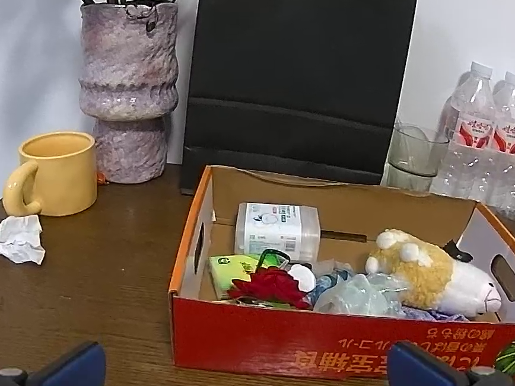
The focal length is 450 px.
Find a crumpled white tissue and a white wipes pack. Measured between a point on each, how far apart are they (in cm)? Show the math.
Crumpled white tissue: pixel (1, 239), depth ~ 41.4 cm
White wipes pack: pixel (277, 227), depth ~ 43.2 cm
Offset in the image plane ~ 28.6 cm
Depth offset = 43.2 - 41.4 = 1.8 cm
Total distance = sqrt(offset in the image plane**2 + depth offset**2) = sqrt(28.6**2 + 1.8**2) = 28.7 cm
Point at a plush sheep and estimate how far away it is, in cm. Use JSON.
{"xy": [434, 275], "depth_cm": 35.6}
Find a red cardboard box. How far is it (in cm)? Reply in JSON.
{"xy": [369, 346], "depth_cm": 30.0}
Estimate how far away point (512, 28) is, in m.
0.525
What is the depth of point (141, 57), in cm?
48.7
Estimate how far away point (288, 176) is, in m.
0.479
